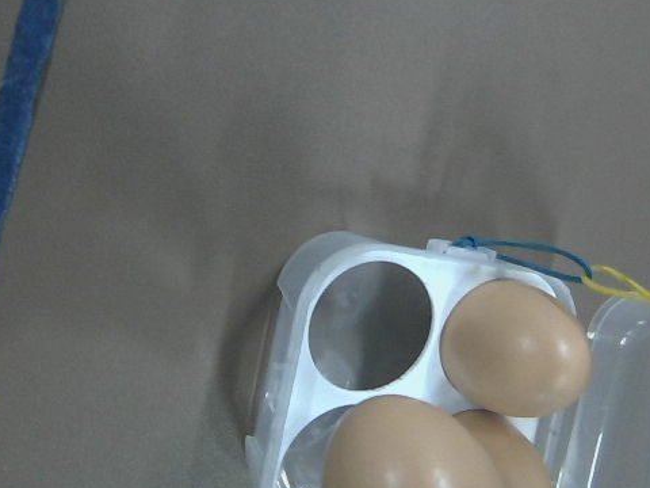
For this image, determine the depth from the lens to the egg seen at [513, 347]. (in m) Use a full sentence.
The camera is separated from the egg seen at [513, 347] by 0.198 metres.
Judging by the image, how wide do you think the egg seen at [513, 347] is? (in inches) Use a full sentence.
The breadth of the egg seen at [513, 347] is about 1.8 inches.
